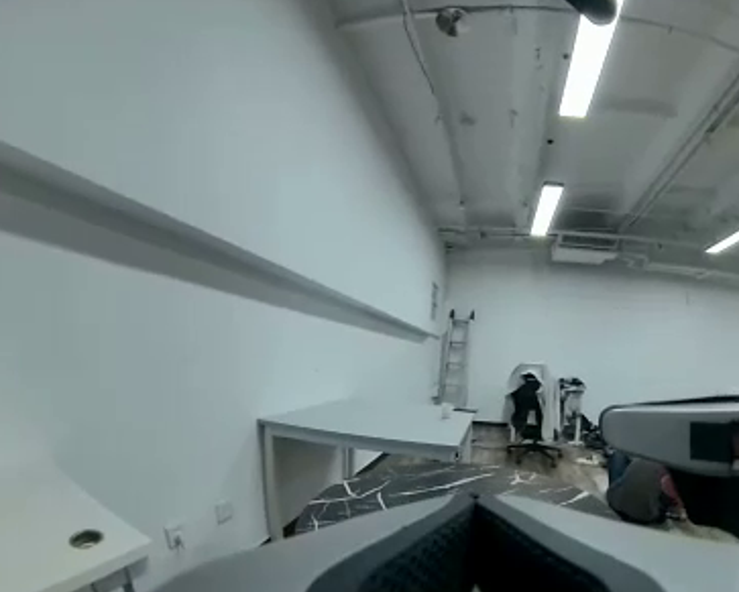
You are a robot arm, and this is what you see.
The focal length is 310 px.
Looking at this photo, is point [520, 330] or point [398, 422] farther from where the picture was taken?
point [520, 330]
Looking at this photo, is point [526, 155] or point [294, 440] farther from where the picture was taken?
point [526, 155]
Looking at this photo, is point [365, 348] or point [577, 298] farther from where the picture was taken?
point [577, 298]
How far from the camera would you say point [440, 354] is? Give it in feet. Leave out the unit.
15.7
